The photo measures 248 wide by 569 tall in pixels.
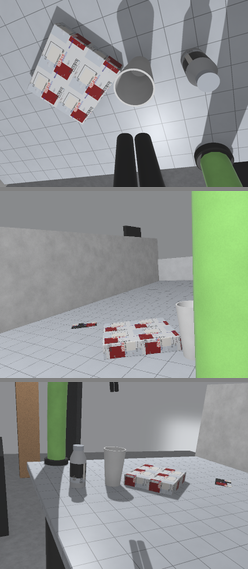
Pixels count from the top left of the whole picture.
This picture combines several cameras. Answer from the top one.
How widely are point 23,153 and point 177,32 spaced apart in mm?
583

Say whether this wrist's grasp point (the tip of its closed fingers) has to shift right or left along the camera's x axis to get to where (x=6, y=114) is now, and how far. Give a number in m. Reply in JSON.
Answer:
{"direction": "left", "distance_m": 0.349}

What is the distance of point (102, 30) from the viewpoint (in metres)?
0.354

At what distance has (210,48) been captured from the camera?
336mm

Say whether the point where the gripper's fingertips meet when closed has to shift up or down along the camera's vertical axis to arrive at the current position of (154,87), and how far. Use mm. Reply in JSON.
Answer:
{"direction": "up", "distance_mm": 39}

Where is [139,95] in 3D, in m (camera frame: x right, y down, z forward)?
(0.027, 0.003, 0.315)

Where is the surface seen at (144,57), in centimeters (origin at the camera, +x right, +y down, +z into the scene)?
(4.4, -7.4, 36.2)

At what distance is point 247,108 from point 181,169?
1.536 metres

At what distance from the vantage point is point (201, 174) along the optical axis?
5.554 ft

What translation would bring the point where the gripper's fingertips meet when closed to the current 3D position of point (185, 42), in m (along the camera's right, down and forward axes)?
(0.114, -0.129, 0.221)

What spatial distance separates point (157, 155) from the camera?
48.0 cm

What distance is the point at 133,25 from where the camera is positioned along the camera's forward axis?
0.340m

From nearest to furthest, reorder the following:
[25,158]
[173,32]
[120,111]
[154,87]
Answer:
[154,87] < [173,32] < [120,111] < [25,158]

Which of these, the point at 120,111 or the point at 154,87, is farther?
the point at 120,111

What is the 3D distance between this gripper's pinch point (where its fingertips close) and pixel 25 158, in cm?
60.3

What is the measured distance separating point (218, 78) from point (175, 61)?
0.128m

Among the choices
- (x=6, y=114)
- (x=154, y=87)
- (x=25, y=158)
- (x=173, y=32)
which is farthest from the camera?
(x=25, y=158)

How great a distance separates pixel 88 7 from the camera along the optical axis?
0.339 meters

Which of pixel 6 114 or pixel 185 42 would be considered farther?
pixel 6 114

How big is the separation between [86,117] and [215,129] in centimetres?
30.9

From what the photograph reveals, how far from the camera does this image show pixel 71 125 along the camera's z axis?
48.2 cm

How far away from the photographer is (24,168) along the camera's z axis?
1.993 ft

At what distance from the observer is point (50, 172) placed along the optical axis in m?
0.592

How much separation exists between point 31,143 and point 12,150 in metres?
0.092

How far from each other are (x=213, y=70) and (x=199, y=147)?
0.262 m

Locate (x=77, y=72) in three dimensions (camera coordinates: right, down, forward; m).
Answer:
(-0.098, -0.043, 0.368)
